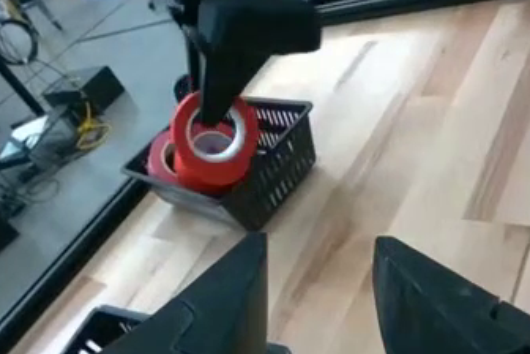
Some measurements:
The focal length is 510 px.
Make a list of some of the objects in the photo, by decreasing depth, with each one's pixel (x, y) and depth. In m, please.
- black box: [100, 87]; 3.482 m
- black plastic basket: [286, 149]; 0.398 m

